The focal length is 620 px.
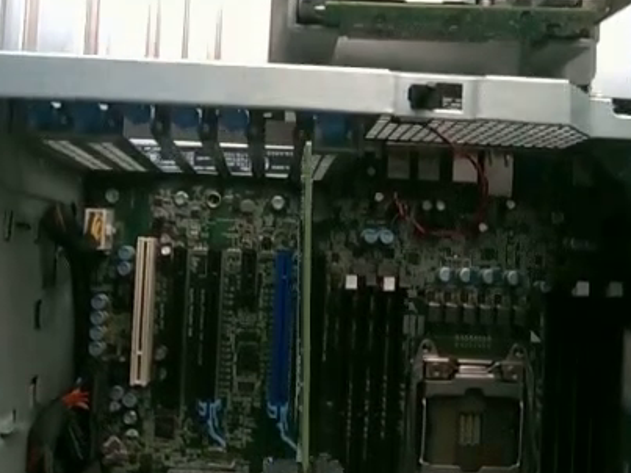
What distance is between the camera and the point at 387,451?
1.207 feet

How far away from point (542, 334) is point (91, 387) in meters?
0.268

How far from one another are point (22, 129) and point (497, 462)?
318mm

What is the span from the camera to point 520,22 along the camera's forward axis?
34.0cm

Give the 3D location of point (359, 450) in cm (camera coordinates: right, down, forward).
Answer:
(2.6, 12.7, 36.7)

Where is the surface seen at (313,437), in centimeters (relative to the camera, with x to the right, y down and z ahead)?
(-0.1, 12.1, 36.8)

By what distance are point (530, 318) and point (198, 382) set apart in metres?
0.204

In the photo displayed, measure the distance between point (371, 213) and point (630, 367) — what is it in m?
0.182

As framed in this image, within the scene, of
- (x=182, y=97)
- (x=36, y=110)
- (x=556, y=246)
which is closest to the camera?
(x=182, y=97)

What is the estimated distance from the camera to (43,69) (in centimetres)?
21.8

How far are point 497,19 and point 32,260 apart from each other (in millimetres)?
272

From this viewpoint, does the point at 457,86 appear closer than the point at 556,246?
Yes

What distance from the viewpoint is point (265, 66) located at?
0.225 m

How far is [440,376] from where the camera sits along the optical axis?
0.369m

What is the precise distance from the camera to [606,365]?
382mm

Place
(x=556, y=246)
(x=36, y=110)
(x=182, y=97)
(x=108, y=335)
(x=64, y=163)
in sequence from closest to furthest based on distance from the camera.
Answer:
(x=182, y=97) < (x=36, y=110) < (x=64, y=163) < (x=108, y=335) < (x=556, y=246)

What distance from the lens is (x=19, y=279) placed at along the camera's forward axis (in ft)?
0.915

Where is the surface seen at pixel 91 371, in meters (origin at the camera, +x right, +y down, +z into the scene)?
(-0.130, 0.079, 0.348)

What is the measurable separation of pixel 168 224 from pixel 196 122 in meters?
0.122

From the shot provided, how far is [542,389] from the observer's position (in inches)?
14.90

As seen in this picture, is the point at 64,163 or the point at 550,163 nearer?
the point at 64,163

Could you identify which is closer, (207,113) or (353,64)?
(207,113)

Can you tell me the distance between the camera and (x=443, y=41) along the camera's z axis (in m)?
0.378
